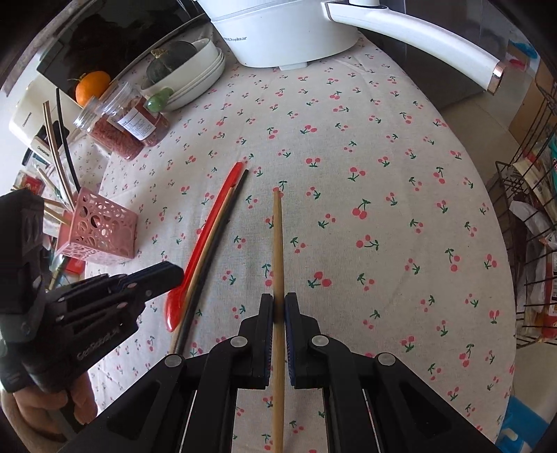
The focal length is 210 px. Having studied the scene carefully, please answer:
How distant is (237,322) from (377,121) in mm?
235

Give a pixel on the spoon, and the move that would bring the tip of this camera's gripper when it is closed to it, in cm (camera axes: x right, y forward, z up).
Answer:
(174, 306), offset (-9.9, 4.7, -2.0)

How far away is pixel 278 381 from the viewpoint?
0.115 meters

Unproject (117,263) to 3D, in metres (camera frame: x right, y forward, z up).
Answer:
(-0.224, 0.234, -0.025)

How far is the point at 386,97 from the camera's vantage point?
182 millimetres

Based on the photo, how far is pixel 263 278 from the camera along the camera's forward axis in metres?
0.172

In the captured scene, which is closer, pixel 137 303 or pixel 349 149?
pixel 137 303

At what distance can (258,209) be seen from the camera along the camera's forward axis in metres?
0.191

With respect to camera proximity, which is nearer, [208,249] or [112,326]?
[112,326]

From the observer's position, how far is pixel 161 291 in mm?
144

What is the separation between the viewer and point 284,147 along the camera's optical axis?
0.202m

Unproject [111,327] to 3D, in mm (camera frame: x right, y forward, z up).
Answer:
(-90, 82, -44)

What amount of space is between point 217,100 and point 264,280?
10.92 inches

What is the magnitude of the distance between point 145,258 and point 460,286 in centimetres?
31.8

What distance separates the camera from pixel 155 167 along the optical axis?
0.866ft

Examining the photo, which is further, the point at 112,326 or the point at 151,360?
the point at 151,360

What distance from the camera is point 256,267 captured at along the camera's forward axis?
177 millimetres

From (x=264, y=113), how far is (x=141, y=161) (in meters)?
0.221
